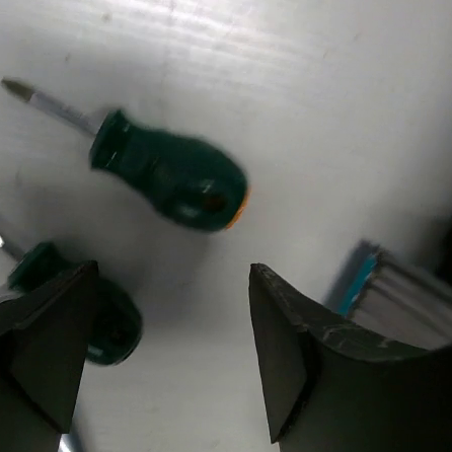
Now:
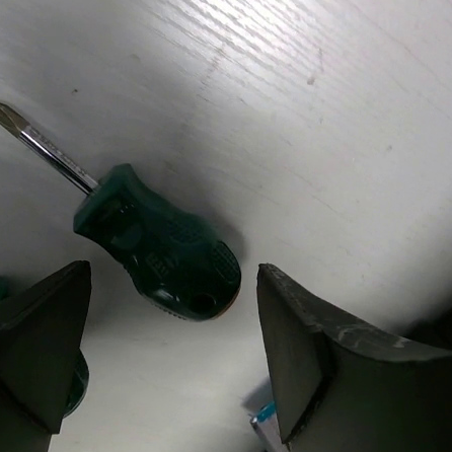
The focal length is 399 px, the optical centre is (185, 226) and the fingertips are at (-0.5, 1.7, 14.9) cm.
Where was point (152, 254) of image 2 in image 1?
[160, 176]
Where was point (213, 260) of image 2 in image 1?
[216, 169]
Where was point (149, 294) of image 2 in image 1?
[169, 214]
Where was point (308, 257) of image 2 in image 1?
[316, 163]
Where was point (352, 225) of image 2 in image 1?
[347, 122]
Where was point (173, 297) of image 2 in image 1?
[191, 209]
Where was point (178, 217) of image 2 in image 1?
[176, 140]
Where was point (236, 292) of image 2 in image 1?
[247, 196]
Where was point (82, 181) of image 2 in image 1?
[87, 130]
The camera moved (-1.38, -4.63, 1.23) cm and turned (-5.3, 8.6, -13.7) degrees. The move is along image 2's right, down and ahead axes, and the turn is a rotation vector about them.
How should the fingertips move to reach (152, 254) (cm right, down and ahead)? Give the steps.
Match in image 1: (160, 176)
Lens distortion: small
Corrected for the turn = (160, 176) rotated by (5.3, -8.6, 13.7) degrees = (116, 125)
Disparity in y = 125 - 254 = -129 px
Pixels from centre = 125 - 226 = -101 px
Depth = (focal length * move down - pixels from centre * move ahead) / disparity = (399 * (-4.63) - (-101) * 1.23) / (-129) = (-1847.37 - (-124.23)) / (-129) = -1723.14 / (-129) = 13.4 cm
Right of the camera = (x - centre x) * depth / focal length = (152 - 185) * 13.4 / 399 = -1.1 cm
Down from the camera = (y - centre y) * depth / focal length = (254 - 226) * 13.4 / 399 = 0.9 cm
From the fingertips = (right, down, depth) - fingertips = (-1.1, 0.9, 13.4) - (-0.5, 1.7, 14.9) = (-0.6, -0.8, -1.5) cm
Between the fingers? maybe
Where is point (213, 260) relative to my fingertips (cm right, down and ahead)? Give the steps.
Match in image 1: (216, 169)
Lens distortion: small
Corrected for the turn = (216, 169) rotated by (5.3, -8.6, 13.7) degrees = (174, 133)
Disparity in y = 133 - 260 = -127 px
Pixels from centre = 133 - 226 = -93 px
Depth = (focal length * move down - pixels from centre * move ahead) / disparity = (399 * (-4.63) - (-93) * 1.23) / (-127) = (-1847.37 - (-114.39)) / (-127) = -1732.98 / (-127) = 13.6 cm
Right of the camera = (x - centre x) * depth / focal length = (213 - 185) * 13.6 / 399 = 1.0 cm
Down from the camera = (y - centre y) * depth / focal length = (260 - 226) * 13.6 / 399 = 1.2 cm
From the fingertips = (right, down, depth) - fingertips = (1.0, 1.2, 13.6) - (-0.5, 1.7, 14.9) = (1.5, -0.5, -1.3) cm
Between the fingers? maybe
